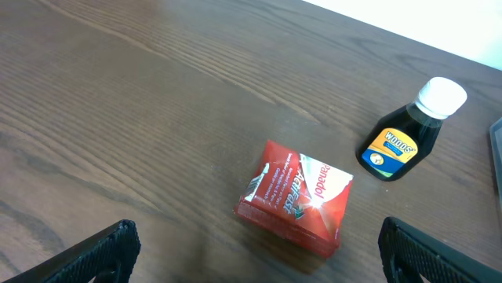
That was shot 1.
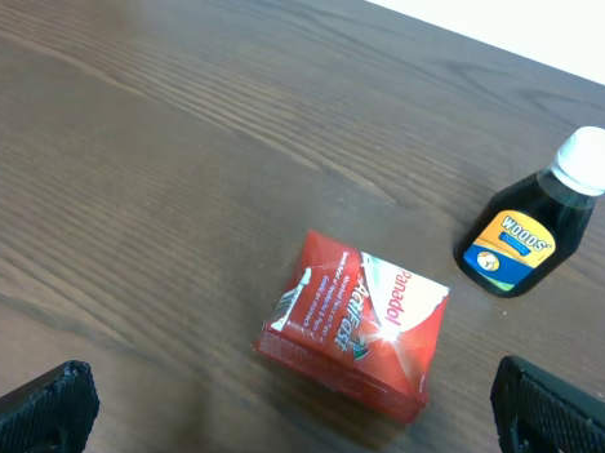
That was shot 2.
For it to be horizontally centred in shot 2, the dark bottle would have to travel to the left.
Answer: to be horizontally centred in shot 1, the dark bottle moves left.
